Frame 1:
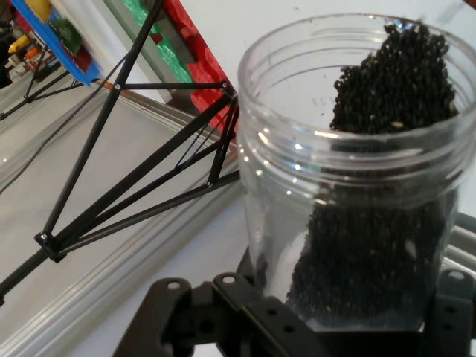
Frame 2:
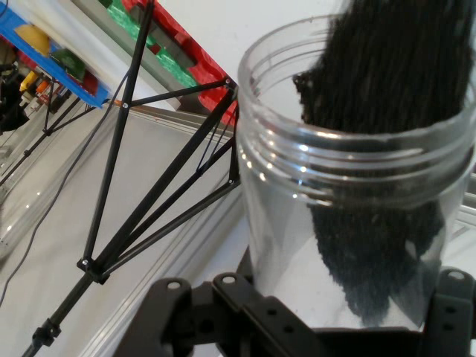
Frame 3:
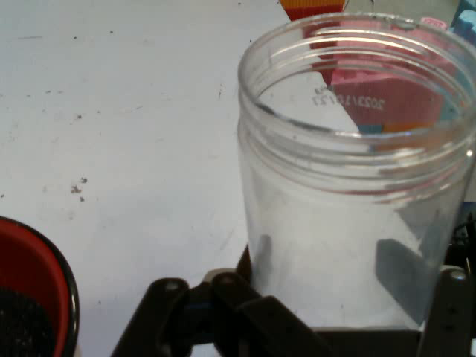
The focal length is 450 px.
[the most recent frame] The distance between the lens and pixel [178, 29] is 0.52 metres.
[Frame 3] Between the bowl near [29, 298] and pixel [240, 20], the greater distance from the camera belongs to pixel [240, 20].
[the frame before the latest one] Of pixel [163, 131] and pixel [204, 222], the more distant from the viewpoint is pixel [163, 131].
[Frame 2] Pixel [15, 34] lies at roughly 1.69 metres from the camera.
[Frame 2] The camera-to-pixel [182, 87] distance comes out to 1.20 metres.
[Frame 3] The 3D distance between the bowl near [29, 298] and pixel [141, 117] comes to 0.19 metres.
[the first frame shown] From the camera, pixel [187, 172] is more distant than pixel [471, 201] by 0.78 metres.
